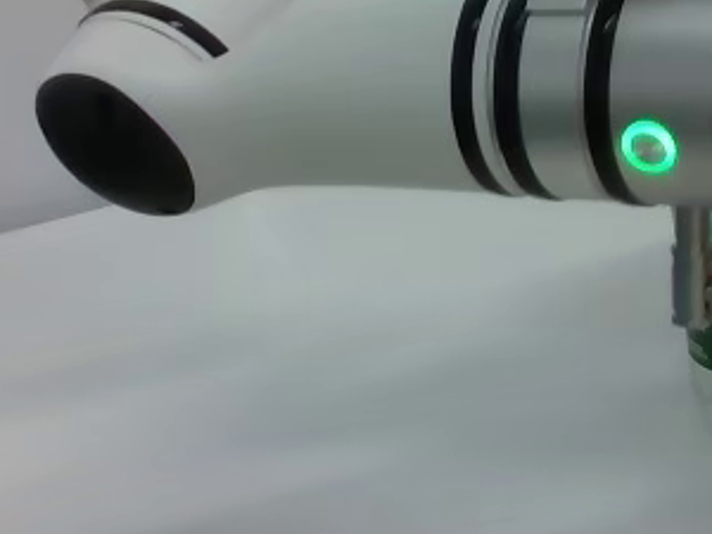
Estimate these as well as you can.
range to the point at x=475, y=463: 538 millimeters
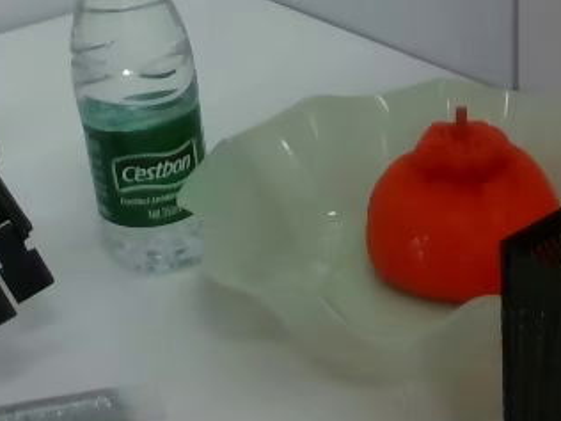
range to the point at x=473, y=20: 700 millimeters
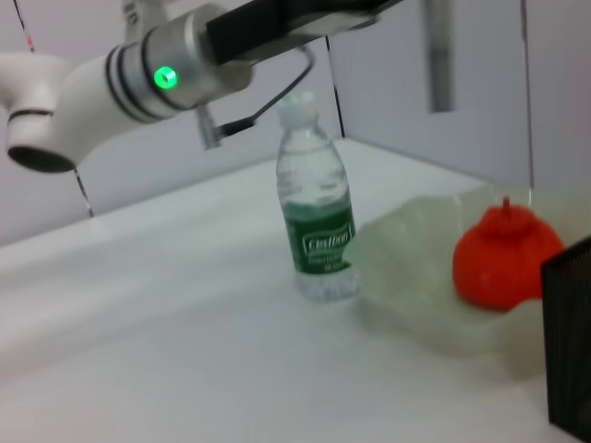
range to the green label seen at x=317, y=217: 525 millimeters
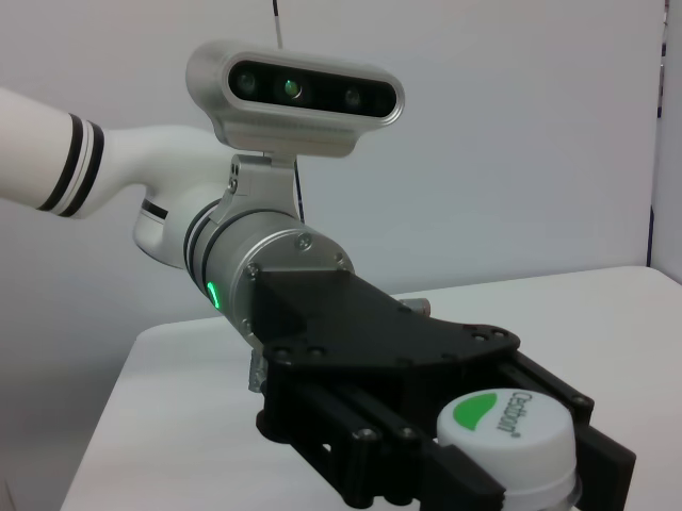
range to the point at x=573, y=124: 715 millimeters
